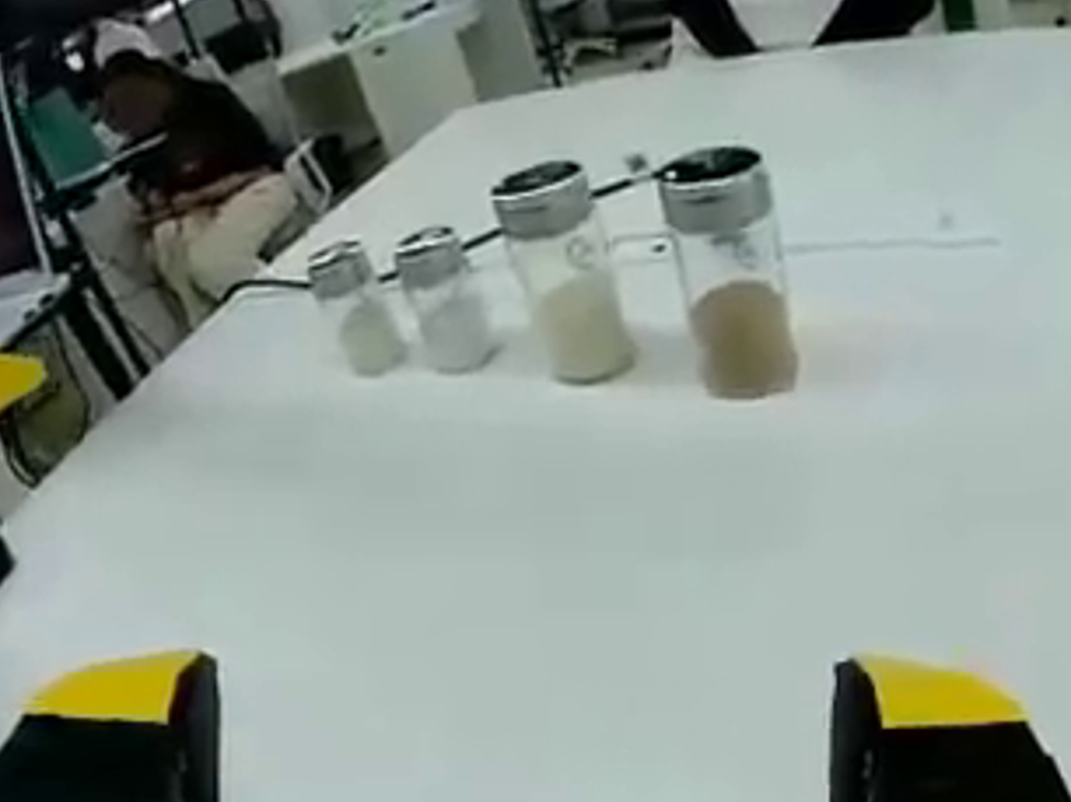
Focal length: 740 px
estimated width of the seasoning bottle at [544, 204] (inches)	2.1
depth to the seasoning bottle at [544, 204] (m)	0.385
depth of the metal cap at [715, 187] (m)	0.329
